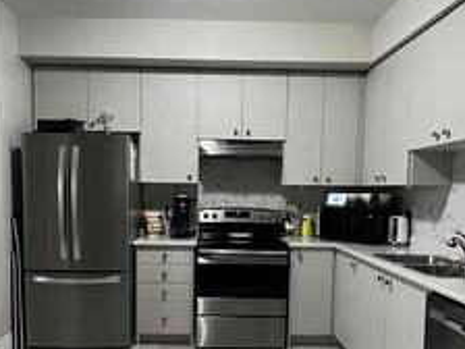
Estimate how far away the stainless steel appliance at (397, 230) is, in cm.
384.6
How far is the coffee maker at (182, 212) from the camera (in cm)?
428.9
